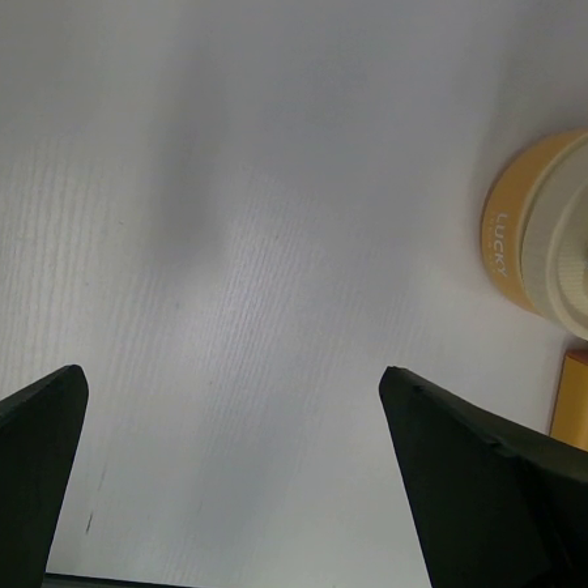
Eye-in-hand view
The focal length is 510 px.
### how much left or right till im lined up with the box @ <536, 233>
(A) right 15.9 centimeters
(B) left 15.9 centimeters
(A)

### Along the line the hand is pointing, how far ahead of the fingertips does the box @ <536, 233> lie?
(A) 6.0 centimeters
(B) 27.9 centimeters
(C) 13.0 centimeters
(C)

